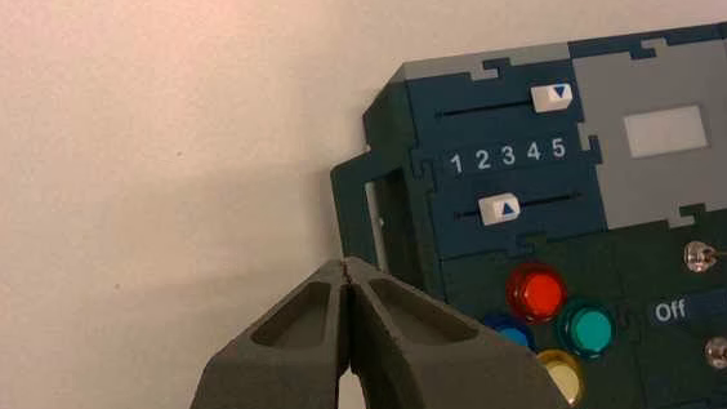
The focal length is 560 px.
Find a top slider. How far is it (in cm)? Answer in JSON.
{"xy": [553, 97], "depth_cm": 29.7}
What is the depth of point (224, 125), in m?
0.378
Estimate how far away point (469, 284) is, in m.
0.295
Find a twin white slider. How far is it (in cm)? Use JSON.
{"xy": [500, 209], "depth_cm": 28.7}
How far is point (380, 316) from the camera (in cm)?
10.2
